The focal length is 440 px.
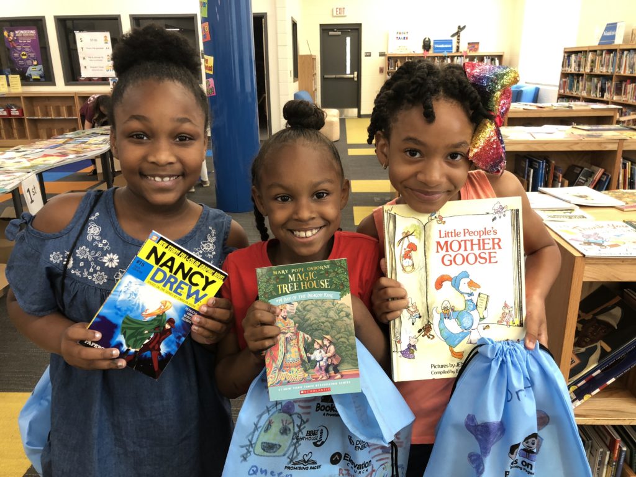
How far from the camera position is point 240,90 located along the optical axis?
4.54 m

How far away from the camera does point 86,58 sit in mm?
8719

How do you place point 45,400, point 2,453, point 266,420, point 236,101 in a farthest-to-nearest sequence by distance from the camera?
point 236,101 > point 2,453 > point 45,400 > point 266,420

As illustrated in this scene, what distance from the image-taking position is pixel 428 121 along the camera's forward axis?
931 mm

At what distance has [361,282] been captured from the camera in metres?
1.01

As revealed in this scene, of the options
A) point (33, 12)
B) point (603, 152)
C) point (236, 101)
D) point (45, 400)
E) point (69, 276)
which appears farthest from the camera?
point (33, 12)

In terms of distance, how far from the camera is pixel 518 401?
2.86 feet

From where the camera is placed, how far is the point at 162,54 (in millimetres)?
1043

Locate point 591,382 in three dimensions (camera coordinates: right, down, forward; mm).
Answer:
(873, 459, 1414)

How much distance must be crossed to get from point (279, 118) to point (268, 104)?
1.20 ft

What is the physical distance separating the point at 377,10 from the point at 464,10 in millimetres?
2334

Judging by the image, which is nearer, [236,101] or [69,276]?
[69,276]

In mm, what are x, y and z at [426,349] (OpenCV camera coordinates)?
(234, 240, 958)

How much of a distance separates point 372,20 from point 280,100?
574 cm

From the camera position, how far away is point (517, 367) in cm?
89

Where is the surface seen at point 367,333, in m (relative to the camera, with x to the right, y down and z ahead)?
(0.10, 0.20, 0.93)

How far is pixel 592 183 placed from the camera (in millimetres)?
3084

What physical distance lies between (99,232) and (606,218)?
5.15 ft

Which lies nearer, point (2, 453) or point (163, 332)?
point (163, 332)

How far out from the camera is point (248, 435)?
85cm

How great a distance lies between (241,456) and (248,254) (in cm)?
42

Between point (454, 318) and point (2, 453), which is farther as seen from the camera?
point (2, 453)

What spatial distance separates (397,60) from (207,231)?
1243 centimetres
